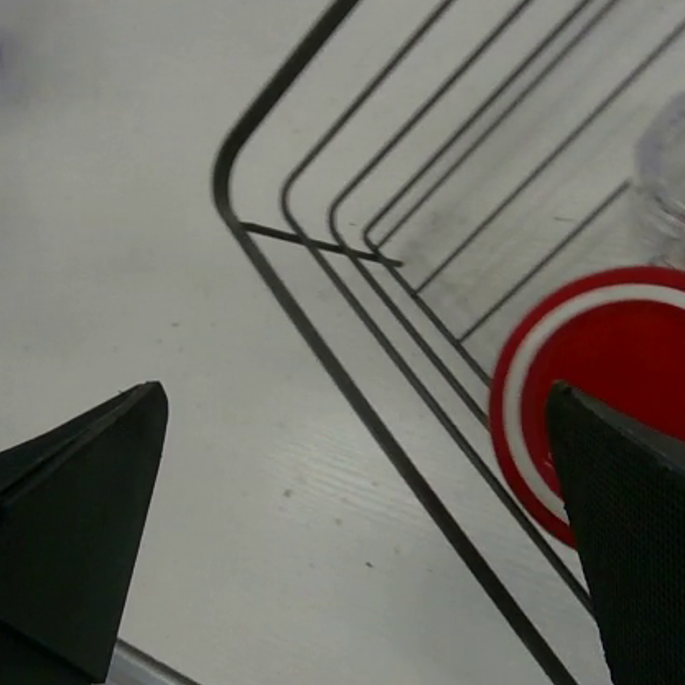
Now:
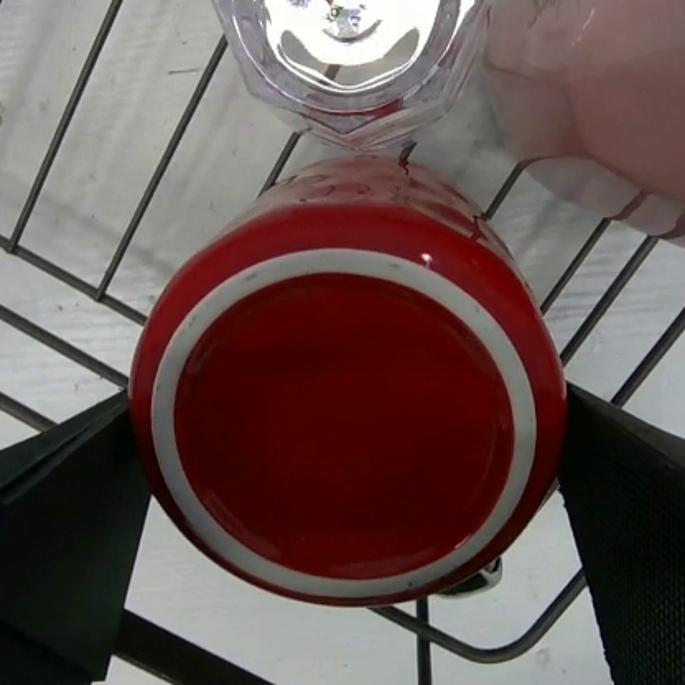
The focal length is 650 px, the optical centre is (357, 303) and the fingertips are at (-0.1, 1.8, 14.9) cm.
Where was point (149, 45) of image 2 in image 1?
[548, 199]
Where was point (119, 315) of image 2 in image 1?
[463, 361]
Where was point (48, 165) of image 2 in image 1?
[453, 256]
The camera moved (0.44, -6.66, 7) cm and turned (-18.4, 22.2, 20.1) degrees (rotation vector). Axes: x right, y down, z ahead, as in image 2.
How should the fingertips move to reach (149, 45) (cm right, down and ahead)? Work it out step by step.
In image 1: (548, 199)
Lens distortion: small
Corrected for the turn = (548, 199) rotated by (18.4, -22.2, -20.1) degrees = (210, -49)
Parallax in y = -49 - 45 = -94 px
Pixels from centre = -49 - 303 = -352 px
Depth = (focal length * move down - pixels from centre * move ahead) / parallax = (650 * (-6.66) - (-352) * 7) / (-94) = (-4329 - (-2464)) / (-94) = -1865 / (-94) = 19.8 cm
Right of the camera = (x - centre x) * depth / focal length = (149 - 357) * 19.8 / 650 = -6.3 cm
Down from the camera = (y - centre y) * depth / focal length = (45 - 303) * 19.8 / 650 = -7.9 cm
From the fingertips = (right, down, depth) - fingertips = (-6.3, -7.9, 19.8) - (-0.1, 1.8, 14.9) = (-6.2, -9.7, 4.9) cm
Between the fingers? no
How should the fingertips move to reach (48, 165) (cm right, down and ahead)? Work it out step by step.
In image 1: (453, 256)
Lens distortion: small
Corrected for the turn = (453, 256) rotated by (18.4, -22.2, -20.1) degrees = (133, 44)
Parallax in y = 44 - 165 = -121 px
Pixels from centre = 44 - 303 = -259 px
Depth = (focal length * move down - pixels from centre * move ahead) / parallax = (650 * (-6.66) - (-259) * 7) / (-121) = (-4329 - (-1813)) / (-121) = -2516 / (-121) = 20.8 cm
Right of the camera = (x - centre x) * depth / focal length = (48 - 357) * 20.8 / 650 = -9.9 cm
Down from the camera = (y - centre y) * depth / focal length = (165 - 303) * 20.8 / 650 = -4.4 cm
From the fingertips = (right, down, depth) - fingertips = (-9.9, -4.4, 20.8) - (-0.1, 1.8, 14.9) = (-9.8, -6.2, 5.9) cm
Between the fingers? no
